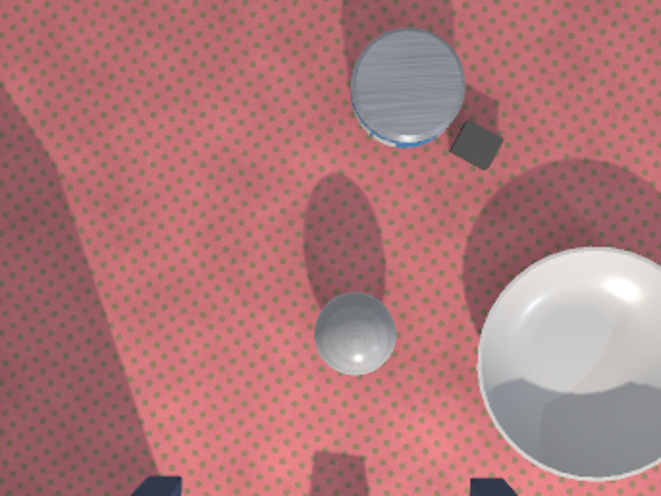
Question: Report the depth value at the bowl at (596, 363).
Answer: 43.2 cm.

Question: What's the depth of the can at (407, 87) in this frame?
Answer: 40.5 cm.

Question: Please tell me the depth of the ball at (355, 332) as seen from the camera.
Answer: 38.3 cm.

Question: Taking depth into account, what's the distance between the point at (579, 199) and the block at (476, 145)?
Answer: 9.5 cm.

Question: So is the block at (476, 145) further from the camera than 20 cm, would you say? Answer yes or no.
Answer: Yes.

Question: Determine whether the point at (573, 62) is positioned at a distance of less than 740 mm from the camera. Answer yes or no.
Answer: Yes.

